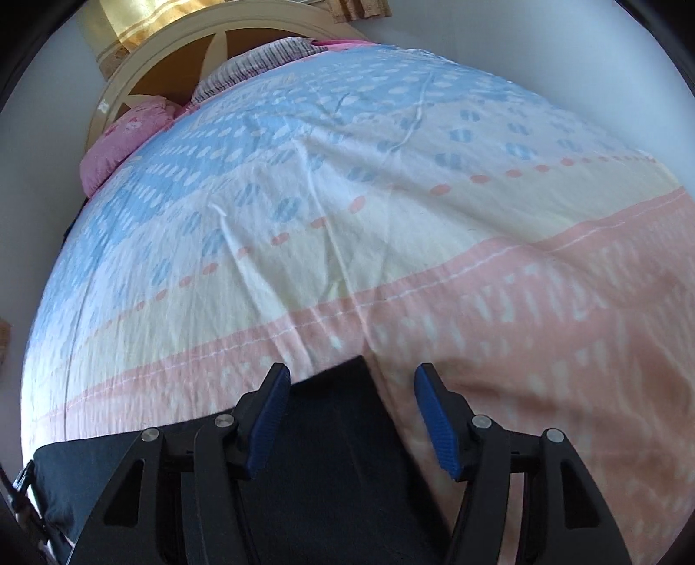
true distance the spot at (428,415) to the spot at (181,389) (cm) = 15
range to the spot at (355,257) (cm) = 16
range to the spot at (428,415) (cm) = 9
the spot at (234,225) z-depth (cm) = 21
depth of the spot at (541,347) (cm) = 10
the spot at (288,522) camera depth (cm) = 9
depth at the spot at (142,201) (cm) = 35
